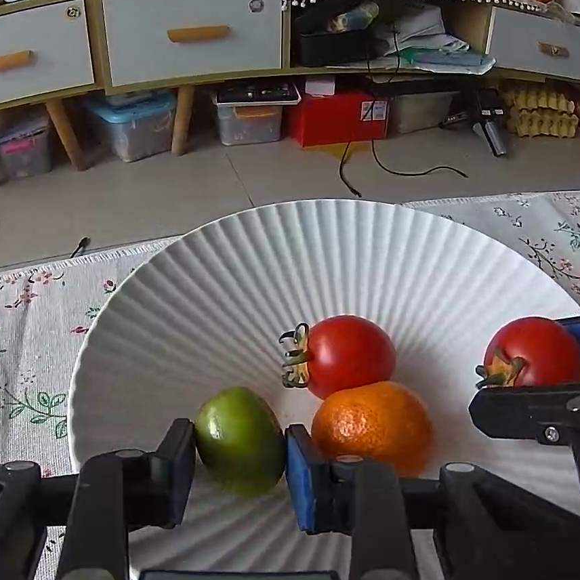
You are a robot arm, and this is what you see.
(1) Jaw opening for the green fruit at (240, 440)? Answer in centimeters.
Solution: 2.5 centimeters
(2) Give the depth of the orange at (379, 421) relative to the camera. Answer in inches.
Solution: 5.9 inches
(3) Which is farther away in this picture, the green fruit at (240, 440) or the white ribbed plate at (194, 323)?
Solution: the white ribbed plate
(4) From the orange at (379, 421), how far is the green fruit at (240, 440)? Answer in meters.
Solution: 0.045 meters
